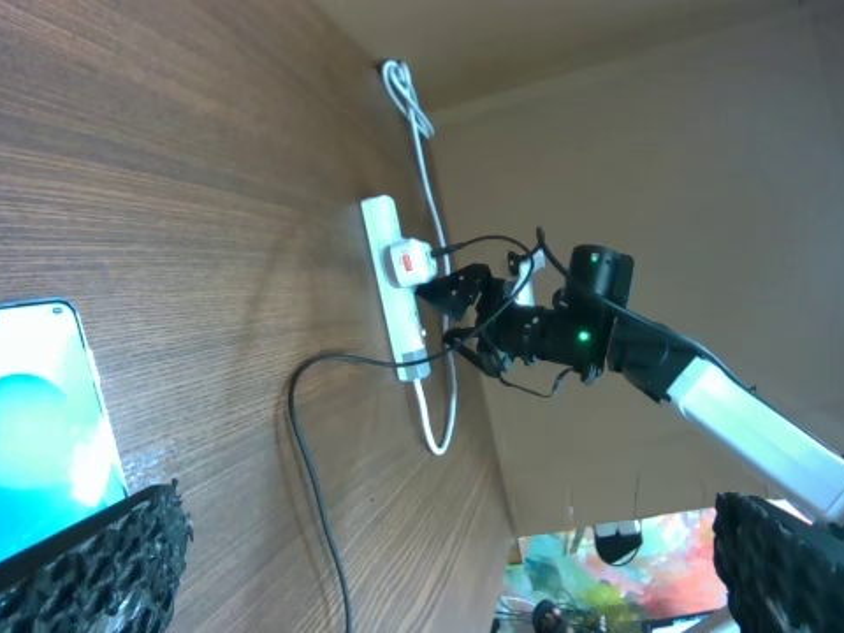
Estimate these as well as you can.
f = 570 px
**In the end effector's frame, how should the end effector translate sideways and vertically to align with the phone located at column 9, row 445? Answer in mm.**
162 to the left, then 58 down

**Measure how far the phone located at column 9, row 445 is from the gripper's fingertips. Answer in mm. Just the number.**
195

